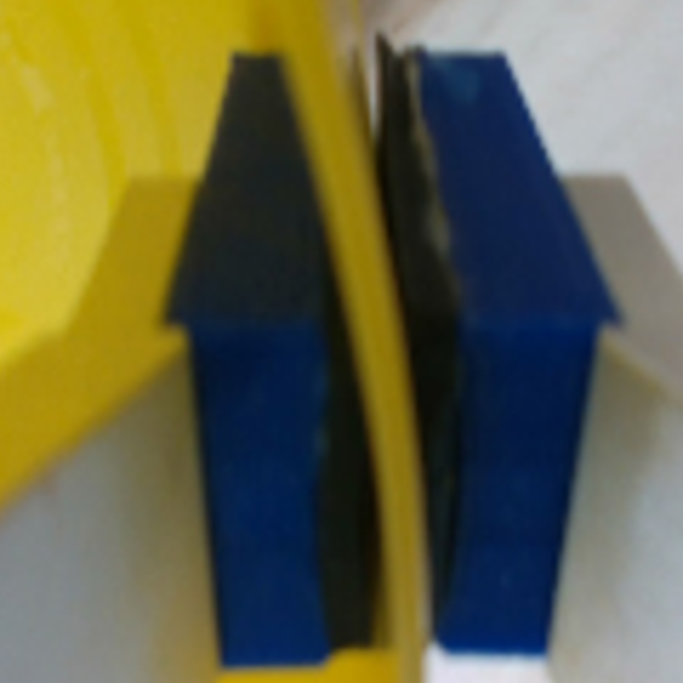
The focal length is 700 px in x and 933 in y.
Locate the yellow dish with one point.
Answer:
[76, 173]

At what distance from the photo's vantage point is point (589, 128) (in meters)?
0.142

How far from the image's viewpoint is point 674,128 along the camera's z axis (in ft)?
0.463

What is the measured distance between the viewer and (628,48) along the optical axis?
0.445 ft

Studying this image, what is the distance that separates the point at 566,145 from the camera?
0.472 ft

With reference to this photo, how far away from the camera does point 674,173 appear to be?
0.145 metres

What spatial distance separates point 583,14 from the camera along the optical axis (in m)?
0.134

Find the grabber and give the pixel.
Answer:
[378, 372]

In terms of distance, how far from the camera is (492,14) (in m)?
0.136
